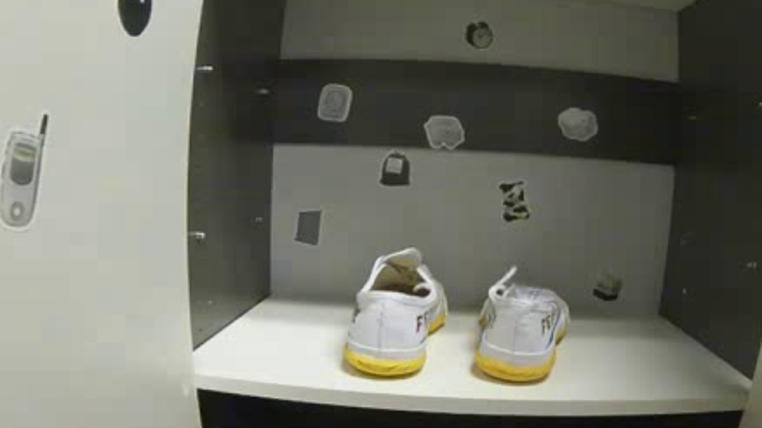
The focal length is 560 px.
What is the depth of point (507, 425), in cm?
64.6
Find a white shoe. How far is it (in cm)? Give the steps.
Position in the image: (404, 300)
Endpoints: (357, 294), (433, 333)
Apparent span = √((433 − 357)² + (333 − 294)²) = 85 px
Actual span ≈ 7.2 cm
Distance = focal length × actual span ÷ apparent span = 560 × 7.2 ÷ 85 = 47.4 cm
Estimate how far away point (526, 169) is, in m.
0.644
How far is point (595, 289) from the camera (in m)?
0.654
